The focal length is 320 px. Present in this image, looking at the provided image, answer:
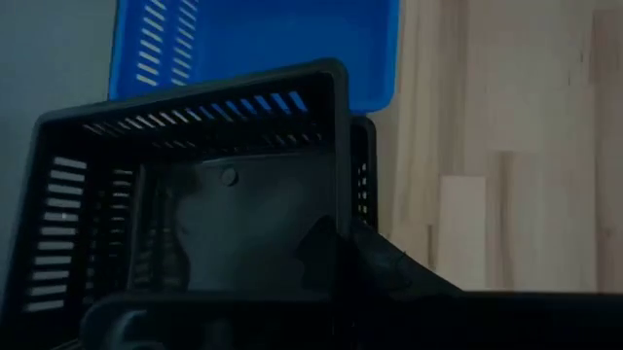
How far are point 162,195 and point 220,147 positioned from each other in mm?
47

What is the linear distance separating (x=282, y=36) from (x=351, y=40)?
0.079m

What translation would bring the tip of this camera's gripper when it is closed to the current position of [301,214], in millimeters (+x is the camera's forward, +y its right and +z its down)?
(39, -16, -2)

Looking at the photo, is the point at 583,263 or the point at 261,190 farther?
the point at 583,263

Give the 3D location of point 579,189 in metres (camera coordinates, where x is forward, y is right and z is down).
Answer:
(0.287, 0.245, 0.010)

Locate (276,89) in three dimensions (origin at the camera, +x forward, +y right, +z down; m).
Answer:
(0.117, -0.014, -0.033)

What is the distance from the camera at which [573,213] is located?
287 mm

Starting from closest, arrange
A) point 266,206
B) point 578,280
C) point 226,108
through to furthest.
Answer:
point 226,108, point 266,206, point 578,280

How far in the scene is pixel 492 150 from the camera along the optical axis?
306mm

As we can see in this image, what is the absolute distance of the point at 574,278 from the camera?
282mm

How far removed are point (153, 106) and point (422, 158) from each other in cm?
25.9

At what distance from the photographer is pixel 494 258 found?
0.298 m

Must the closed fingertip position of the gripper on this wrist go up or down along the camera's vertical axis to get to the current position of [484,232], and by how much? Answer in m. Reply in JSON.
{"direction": "down", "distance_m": 0.034}

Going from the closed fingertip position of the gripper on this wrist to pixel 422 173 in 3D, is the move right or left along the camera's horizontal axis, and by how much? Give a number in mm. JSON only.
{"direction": "right", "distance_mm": 100}

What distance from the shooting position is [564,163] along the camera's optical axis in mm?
292

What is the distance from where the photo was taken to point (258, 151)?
0.521ft

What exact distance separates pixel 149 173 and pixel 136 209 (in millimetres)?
21

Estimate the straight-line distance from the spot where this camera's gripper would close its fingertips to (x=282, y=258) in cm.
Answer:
4.8

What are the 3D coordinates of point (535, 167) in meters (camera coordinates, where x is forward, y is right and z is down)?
(0.296, 0.211, -0.010)

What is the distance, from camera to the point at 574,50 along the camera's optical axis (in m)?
0.298

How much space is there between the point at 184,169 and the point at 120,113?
46mm

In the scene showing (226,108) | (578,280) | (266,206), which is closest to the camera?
(226,108)

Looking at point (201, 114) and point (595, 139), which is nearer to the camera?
point (201, 114)

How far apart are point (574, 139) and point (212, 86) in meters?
0.332

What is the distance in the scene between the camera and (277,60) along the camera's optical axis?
1.150 ft

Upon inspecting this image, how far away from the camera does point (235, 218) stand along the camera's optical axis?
158mm
